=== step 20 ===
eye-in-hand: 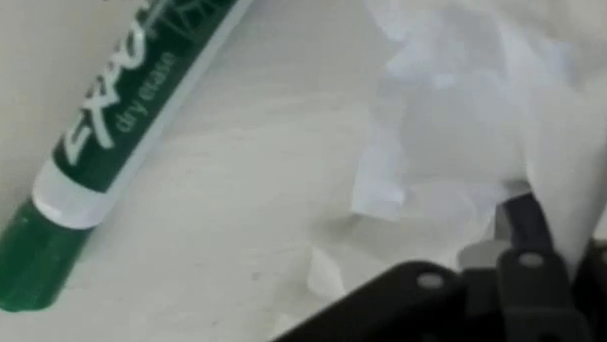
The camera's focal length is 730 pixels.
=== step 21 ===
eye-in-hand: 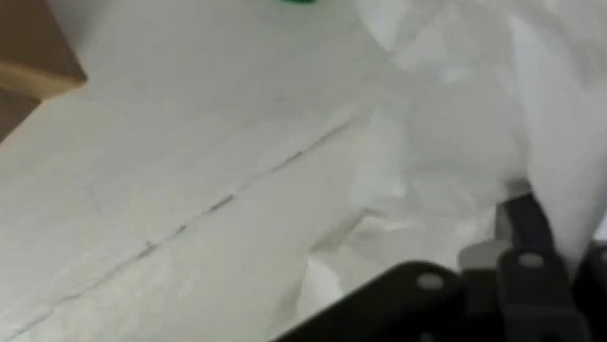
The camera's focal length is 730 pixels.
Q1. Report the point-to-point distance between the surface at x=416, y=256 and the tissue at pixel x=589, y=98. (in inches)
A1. About 2.4 inches.

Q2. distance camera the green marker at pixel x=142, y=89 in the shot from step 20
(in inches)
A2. About 6.1 inches.

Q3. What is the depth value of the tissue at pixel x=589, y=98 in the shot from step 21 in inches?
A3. About 5.3 inches.

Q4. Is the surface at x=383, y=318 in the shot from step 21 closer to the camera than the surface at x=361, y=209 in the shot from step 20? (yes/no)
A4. Yes.

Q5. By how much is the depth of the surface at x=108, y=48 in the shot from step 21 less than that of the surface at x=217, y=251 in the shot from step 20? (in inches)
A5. 1.3 inches.

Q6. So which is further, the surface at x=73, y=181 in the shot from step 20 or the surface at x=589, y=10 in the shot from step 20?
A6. The surface at x=73, y=181 in the shot from step 20.

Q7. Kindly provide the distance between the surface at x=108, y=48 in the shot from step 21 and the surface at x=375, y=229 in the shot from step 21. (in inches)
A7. About 3.0 inches.

